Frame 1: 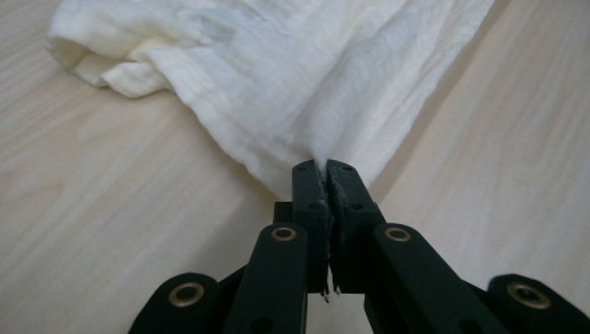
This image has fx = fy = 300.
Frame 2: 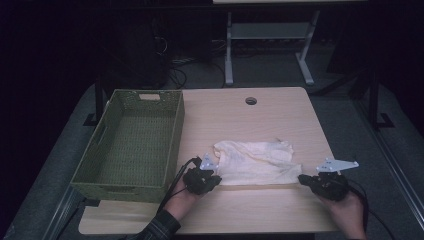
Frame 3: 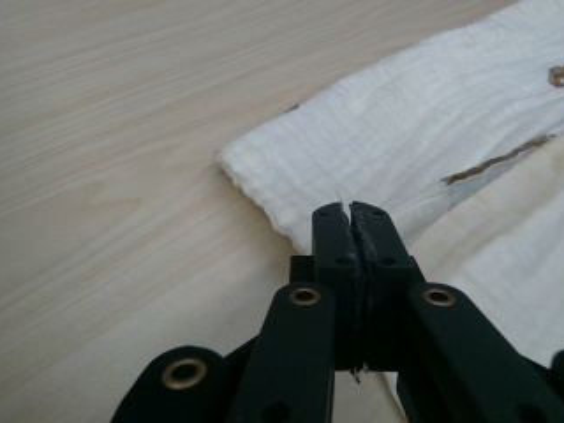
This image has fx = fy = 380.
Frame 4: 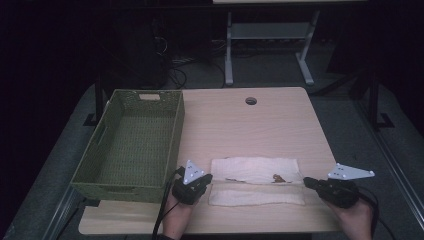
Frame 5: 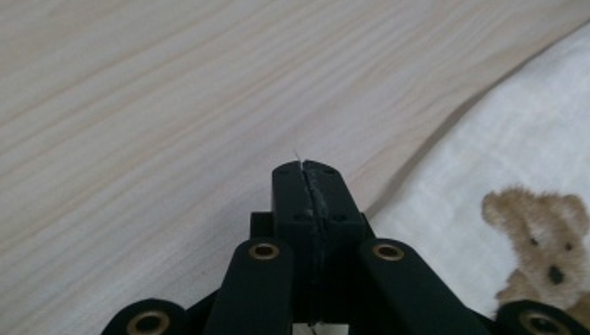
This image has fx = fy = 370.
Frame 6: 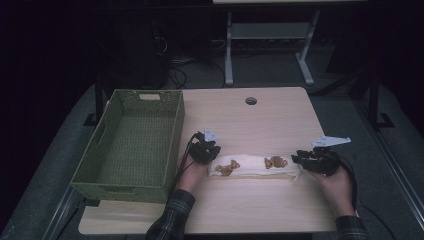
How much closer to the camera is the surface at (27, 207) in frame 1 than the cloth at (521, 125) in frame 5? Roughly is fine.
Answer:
21 mm
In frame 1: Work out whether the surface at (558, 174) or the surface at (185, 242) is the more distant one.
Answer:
the surface at (558, 174)
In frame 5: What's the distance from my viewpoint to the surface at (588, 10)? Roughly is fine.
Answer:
193 mm
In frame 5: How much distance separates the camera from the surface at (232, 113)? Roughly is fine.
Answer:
151 mm
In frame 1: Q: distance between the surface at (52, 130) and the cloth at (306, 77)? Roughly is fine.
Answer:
126 mm
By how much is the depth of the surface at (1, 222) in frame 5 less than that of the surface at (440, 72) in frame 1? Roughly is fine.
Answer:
42 mm
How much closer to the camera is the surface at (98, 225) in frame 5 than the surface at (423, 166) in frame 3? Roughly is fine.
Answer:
62 mm
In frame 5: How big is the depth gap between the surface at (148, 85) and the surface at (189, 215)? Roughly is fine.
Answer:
28 mm
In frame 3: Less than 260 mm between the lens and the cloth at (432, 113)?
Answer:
yes
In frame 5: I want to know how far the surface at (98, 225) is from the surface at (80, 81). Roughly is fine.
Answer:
71 mm
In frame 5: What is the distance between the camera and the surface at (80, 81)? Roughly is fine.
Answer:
156 mm
